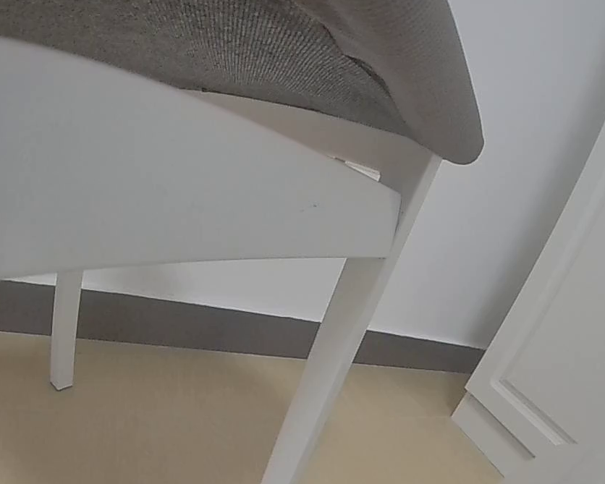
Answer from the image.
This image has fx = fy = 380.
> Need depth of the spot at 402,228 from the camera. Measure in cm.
Somewhere near 23.2 cm.
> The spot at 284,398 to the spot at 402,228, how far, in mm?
Roughly 496 mm.
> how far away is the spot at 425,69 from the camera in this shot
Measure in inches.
About 4.3 in from the camera.
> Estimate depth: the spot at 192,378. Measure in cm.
It's about 60.0 cm away.
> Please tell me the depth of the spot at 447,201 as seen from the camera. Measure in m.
Close to 0.813 m.
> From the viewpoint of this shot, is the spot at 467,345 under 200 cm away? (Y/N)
Y
